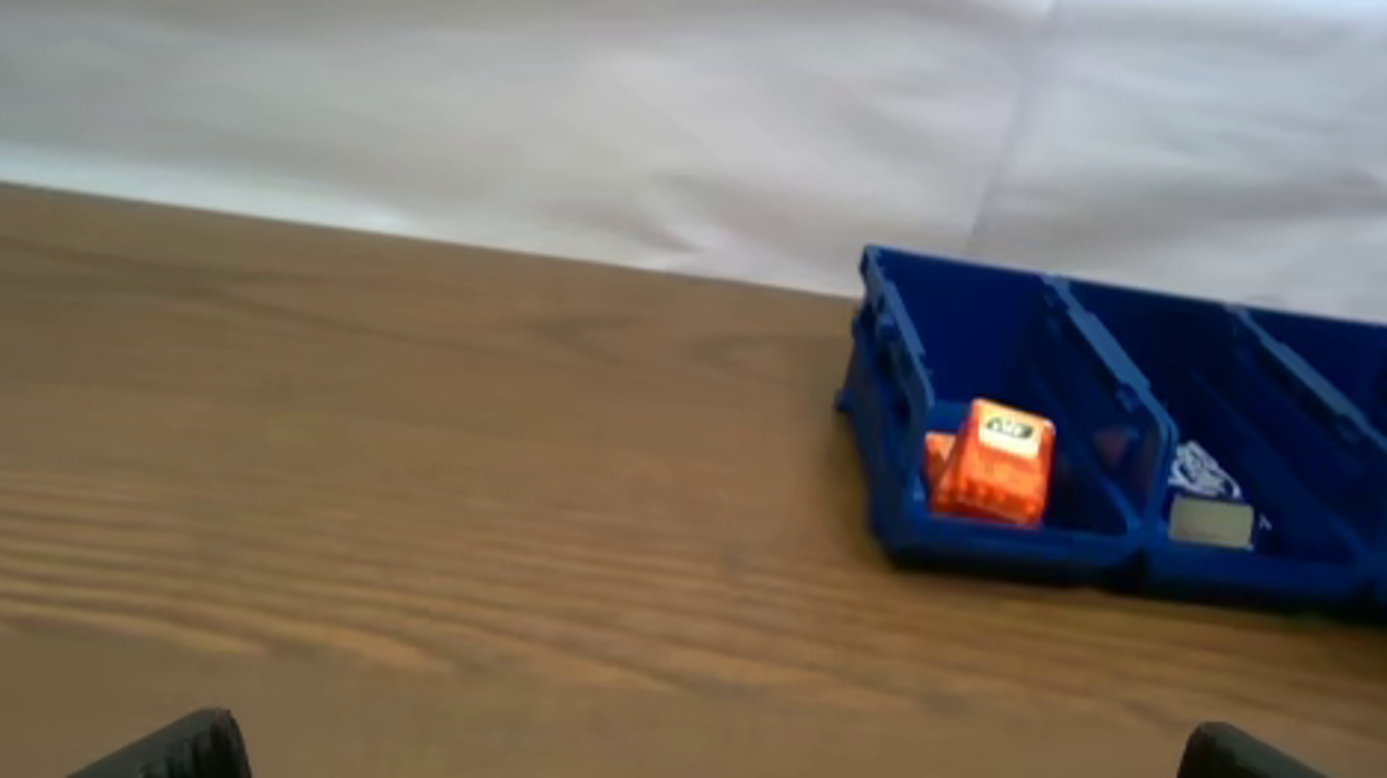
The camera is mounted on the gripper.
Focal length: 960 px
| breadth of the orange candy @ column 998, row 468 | 1.7 inches. |
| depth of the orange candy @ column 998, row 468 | 15.4 inches. |
